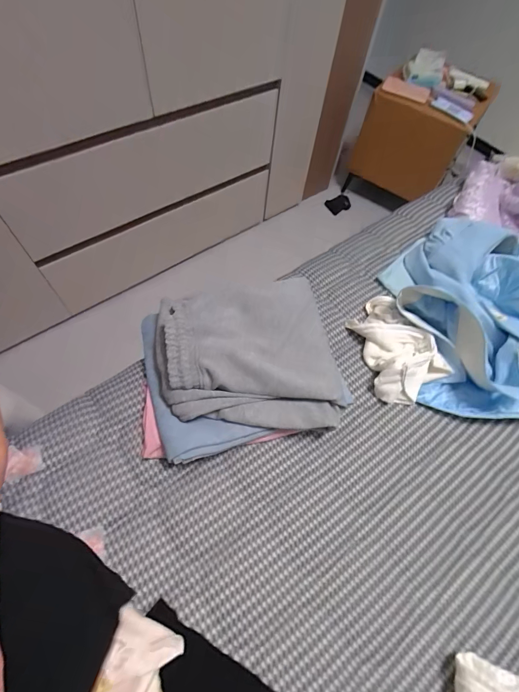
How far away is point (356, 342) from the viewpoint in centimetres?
70.1

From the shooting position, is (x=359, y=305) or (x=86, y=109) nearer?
(x=86, y=109)

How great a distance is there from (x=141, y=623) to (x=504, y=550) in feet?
1.83

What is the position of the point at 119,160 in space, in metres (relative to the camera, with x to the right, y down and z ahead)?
(-0.437, -0.577, 1.054)

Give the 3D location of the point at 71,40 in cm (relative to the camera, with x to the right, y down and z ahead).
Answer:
(-25.8, -41.9, 46.4)

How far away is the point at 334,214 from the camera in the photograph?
1706 millimetres

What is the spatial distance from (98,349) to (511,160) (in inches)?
67.55

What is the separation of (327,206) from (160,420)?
149.3 centimetres

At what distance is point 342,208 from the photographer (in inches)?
66.34

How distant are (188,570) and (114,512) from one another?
139mm

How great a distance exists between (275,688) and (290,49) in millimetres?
758

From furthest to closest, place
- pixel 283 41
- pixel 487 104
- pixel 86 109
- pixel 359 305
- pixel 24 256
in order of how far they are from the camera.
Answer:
pixel 487 104 → pixel 24 256 → pixel 359 305 → pixel 86 109 → pixel 283 41

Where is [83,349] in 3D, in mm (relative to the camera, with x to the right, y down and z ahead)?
(-852, 16, 1640)

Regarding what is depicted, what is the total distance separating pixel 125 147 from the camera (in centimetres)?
100.2

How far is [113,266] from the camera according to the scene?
4.780 ft

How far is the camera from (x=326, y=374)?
570 millimetres

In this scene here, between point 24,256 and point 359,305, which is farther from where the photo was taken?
point 24,256

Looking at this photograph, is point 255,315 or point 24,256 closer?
point 255,315

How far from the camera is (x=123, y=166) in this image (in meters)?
1.06

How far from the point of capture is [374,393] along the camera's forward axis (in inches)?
25.45

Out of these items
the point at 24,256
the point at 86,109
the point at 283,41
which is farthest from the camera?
the point at 24,256

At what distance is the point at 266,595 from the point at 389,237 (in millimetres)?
800

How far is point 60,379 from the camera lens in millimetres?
1677
